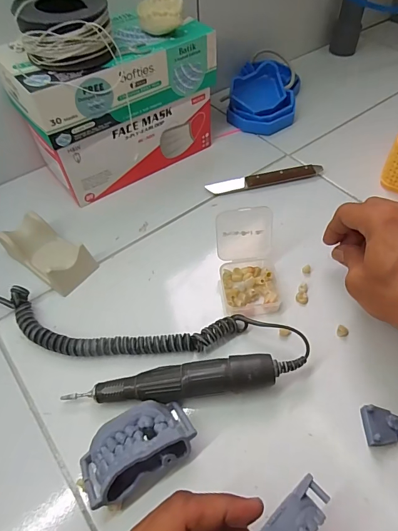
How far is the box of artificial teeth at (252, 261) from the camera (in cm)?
34.9
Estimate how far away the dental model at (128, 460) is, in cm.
26.6
